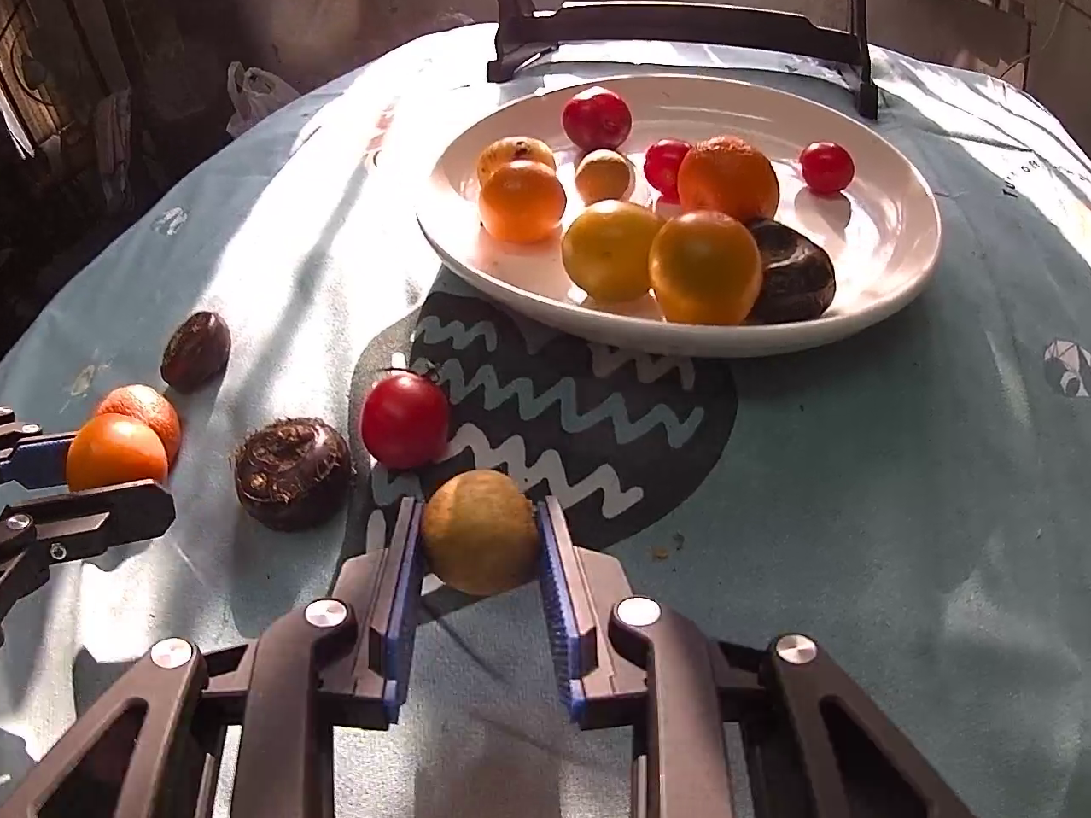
If this photo were mirrored left to right, would the orange fruit located at x=726, y=177 end up on the right half?
No
Which side of the red tomato located at x=403, y=423 is the orange fruit located at x=726, y=177 on, left or right?
Right
